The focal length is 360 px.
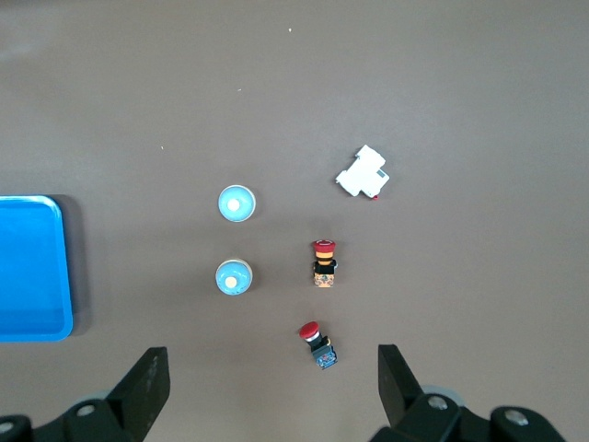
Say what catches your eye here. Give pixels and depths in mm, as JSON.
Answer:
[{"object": "red push button", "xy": [317, 343], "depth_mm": 628}]

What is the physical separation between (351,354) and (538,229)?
39.7cm

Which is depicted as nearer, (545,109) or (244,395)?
(545,109)

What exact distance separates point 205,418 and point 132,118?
1.878 feet

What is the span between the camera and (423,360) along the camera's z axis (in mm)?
652

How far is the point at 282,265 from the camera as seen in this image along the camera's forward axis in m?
0.637

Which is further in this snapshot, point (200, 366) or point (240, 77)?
point (200, 366)

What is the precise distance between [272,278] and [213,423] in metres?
0.312

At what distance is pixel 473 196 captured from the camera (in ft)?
2.005

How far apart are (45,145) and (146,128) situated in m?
0.186

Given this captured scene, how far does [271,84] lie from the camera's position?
59.8 centimetres

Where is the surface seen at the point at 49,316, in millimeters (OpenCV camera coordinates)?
(-465, 176, 662)

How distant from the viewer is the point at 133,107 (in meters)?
0.610

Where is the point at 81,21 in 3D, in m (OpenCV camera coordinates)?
(-0.363, -0.339, 0.595)

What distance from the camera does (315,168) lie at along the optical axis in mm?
614

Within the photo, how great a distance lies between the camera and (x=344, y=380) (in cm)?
66.2

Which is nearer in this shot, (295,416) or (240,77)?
(240,77)

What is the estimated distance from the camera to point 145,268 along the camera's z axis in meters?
0.646
